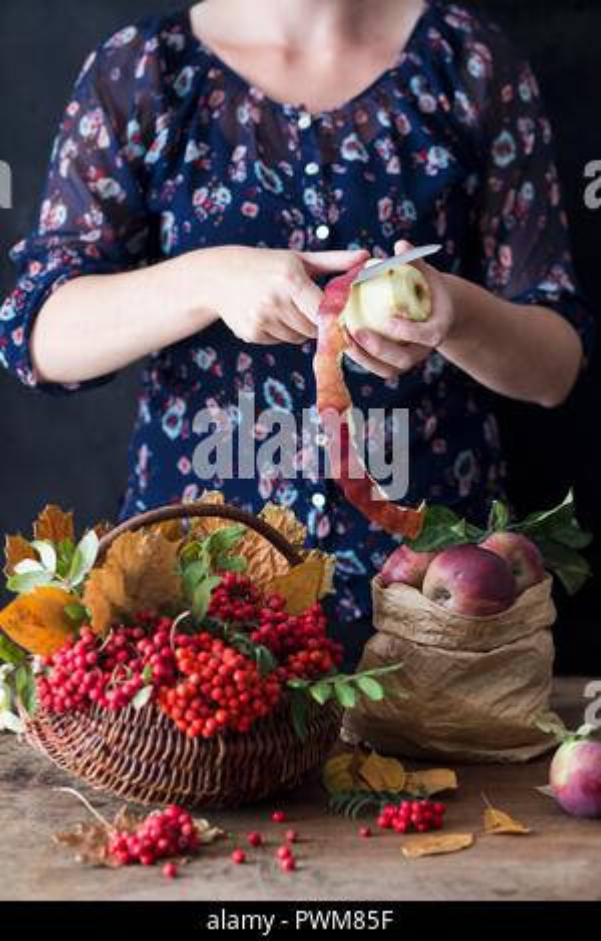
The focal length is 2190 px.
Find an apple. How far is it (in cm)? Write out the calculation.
Pixel: (469, 581)
Opposite edges: (427, 573), (513, 591)
Size in the image = √((513 - 427)² + (591 - 573)²) = 88 px
Real size ≈ 7.3 cm
Distance = focal length × real size / size in the image = 2190 × 7.3 / 88 = 181.7 cm
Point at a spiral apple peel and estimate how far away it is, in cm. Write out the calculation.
Pixel: (343, 405)
Opposite edges: (333, 279), (385, 531)
Size in the image = √((385 - 333)² + (531 - 279)²) = 257 px
Real size ≈ 21.2 cm
Distance = focal length × real size / size in the image = 2190 × 21.2 / 257 = 180.7 cm
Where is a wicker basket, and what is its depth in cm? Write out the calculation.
Pixel: (171, 753)
Opposite edges: (67, 769), (335, 705)
Size in the image = √((335 - 67)² + (769 - 705)²) = 276 px
Real size ≈ 21.4 cm
Distance = focal length × real size / size in the image = 2190 × 21.4 / 276 = 169.8 cm
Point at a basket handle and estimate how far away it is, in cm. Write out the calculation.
Pixel: (203, 513)
Opposite edges: (107, 533), (297, 549)
Size in the image = √((297 - 107)² + (549 - 533)²) = 191 px
Real size ≈ 15.9 cm
Distance = focal length × real size / size in the image = 2190 × 15.9 / 191 = 182.3 cm
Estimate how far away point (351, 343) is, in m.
1.839
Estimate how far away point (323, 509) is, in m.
2.394
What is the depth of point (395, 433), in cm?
239.6
